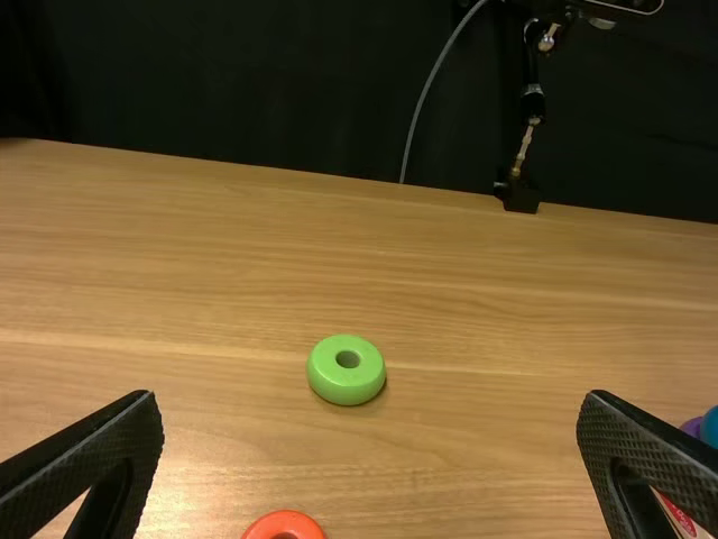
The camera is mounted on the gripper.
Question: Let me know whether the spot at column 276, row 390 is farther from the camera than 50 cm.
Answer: no

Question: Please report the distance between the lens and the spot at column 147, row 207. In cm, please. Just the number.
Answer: 45.8

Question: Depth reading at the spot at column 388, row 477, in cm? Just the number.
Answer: 24.5

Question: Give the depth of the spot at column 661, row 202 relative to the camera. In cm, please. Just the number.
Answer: 74.7

